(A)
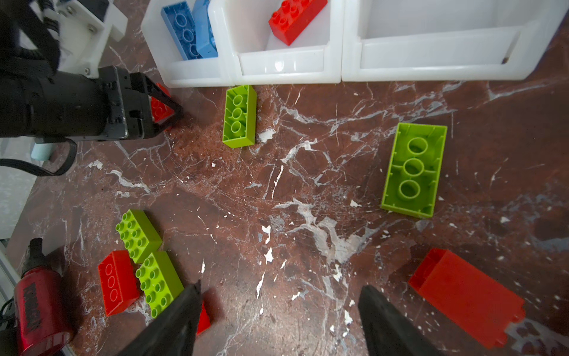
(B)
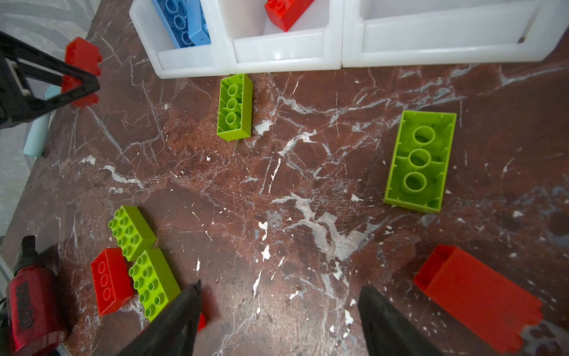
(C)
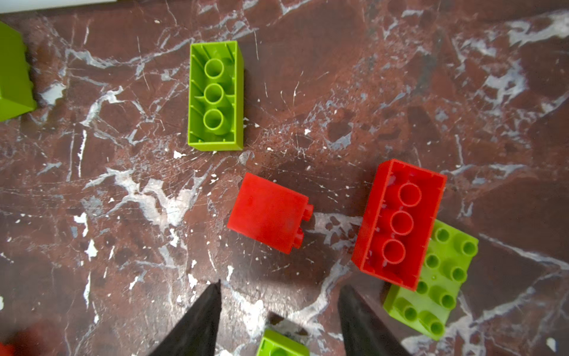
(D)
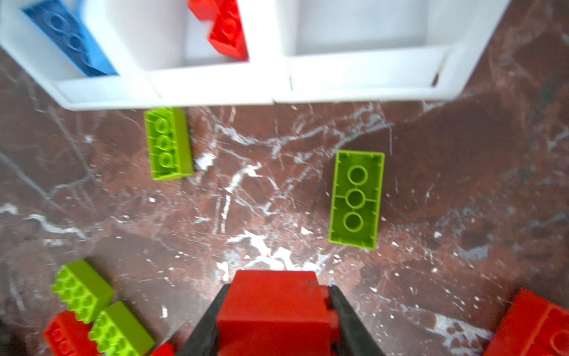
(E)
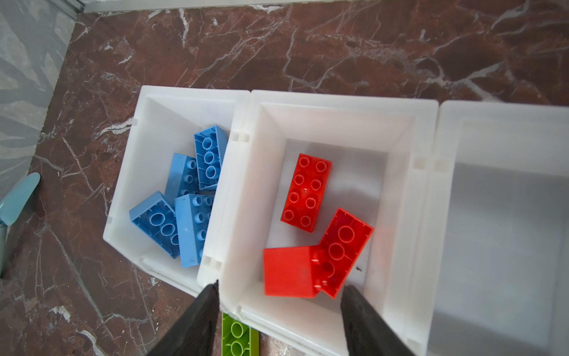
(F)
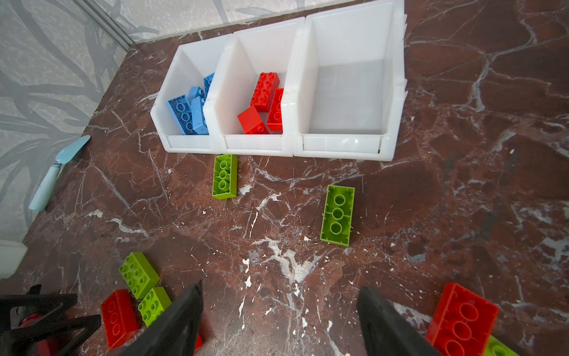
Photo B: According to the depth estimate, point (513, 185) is 5.3 inches from the camera.
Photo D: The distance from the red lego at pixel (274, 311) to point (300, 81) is 5.1 inches.
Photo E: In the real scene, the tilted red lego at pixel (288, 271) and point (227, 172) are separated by 3.6 inches, point to point.
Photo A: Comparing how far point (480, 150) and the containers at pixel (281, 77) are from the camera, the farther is the containers at pixel (281, 77).
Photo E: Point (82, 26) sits 15.4 inches from the camera.
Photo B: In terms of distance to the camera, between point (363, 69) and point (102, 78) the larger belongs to point (102, 78).
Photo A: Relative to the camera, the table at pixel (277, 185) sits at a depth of 8.4 inches.
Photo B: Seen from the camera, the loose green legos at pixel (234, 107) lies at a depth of 8.5 inches.
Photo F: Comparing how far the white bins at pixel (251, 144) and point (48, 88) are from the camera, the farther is point (48, 88).
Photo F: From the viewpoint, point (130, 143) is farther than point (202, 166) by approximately 3.8 inches.
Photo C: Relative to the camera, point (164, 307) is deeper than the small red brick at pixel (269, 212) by 1.3 inches.
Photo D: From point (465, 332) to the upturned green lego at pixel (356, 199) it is 4.6 inches.
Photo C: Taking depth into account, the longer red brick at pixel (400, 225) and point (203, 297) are 4.4 inches apart.
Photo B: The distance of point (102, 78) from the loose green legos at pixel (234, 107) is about 14.4 inches.
